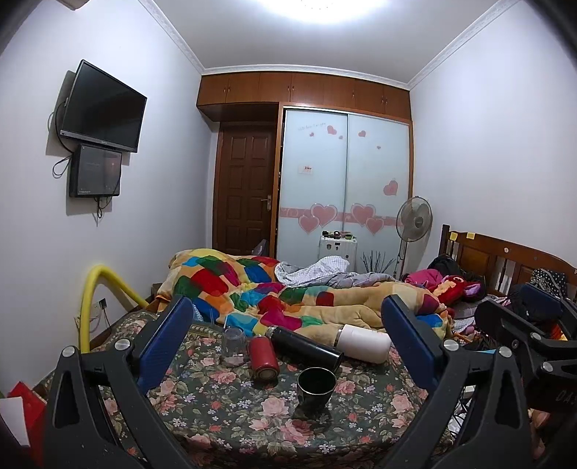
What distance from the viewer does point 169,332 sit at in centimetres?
8.7

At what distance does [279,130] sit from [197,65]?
131.9 centimetres

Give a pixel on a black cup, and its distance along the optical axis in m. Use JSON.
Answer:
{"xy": [316, 387], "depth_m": 0.371}

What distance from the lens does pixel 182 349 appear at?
1.673 ft

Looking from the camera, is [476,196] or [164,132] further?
[164,132]

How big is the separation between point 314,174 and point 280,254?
3.092 ft

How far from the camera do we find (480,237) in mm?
1103

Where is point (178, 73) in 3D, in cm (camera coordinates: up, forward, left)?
(160.1, 162.2, 109.8)

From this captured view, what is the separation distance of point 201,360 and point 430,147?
2.452 m

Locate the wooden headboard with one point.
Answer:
(507, 260)

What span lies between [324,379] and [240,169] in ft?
9.549

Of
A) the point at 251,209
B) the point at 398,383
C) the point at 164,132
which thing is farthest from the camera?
the point at 251,209

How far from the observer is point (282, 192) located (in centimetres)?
238.7

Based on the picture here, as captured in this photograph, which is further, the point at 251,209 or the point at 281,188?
the point at 251,209

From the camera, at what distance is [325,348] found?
476 millimetres

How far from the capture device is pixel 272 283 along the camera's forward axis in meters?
1.139

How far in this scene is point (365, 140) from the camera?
2255mm

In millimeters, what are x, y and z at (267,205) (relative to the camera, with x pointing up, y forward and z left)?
(387, 2969, 284)

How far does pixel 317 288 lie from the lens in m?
1.064

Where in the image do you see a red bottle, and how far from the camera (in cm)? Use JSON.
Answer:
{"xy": [264, 357], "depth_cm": 44.7}

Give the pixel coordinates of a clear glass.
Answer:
(234,345)

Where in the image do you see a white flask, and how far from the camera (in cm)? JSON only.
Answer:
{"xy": [364, 343], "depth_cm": 48.0}

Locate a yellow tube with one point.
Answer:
[86,308]
